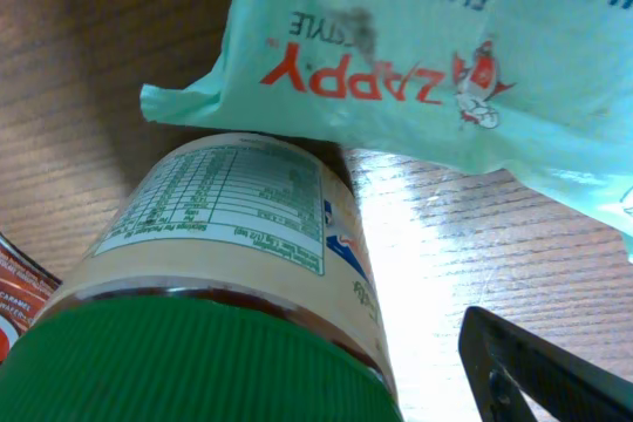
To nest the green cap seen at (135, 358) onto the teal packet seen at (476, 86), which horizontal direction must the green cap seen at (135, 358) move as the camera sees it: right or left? right
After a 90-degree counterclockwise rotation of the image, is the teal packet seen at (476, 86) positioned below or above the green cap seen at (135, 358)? above
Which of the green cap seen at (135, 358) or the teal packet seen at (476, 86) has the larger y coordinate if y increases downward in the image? the green cap
